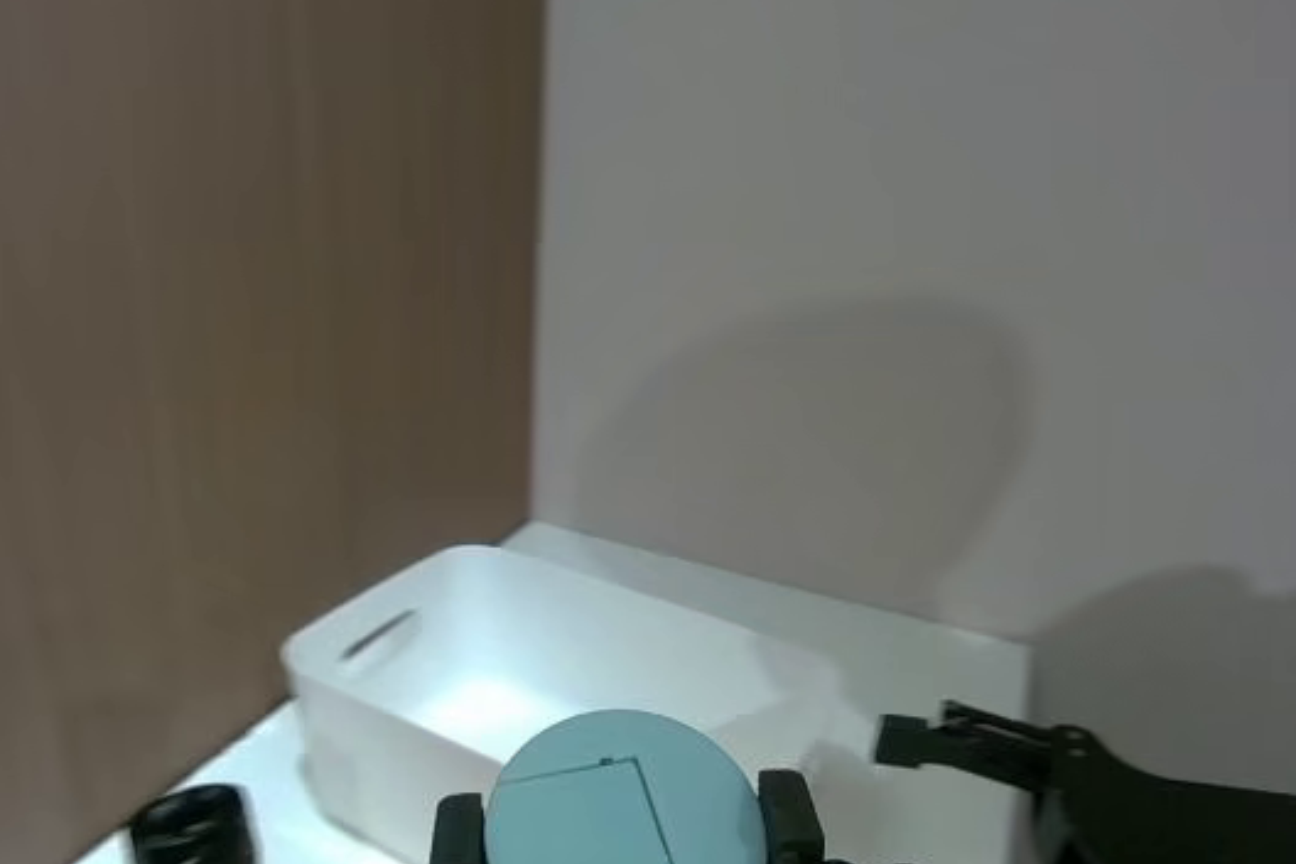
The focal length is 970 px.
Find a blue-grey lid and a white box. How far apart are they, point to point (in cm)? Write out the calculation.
Blue-grey lid: pixel (624, 830), depth ≈ 17.7 cm
White box: pixel (472, 651), depth ≈ 72.2 cm
Difference across the image ≈ 10.3 cm
Depth difference = 72.2 - 17.7 = 54.5 cm
Distance = sqrt(difference across the image^2 + depth difference^2) = sqrt(10.3^2 + 54.5^2) = 55.5 cm
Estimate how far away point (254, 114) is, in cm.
56.0
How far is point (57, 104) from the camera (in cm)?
45.5
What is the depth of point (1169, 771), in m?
0.800
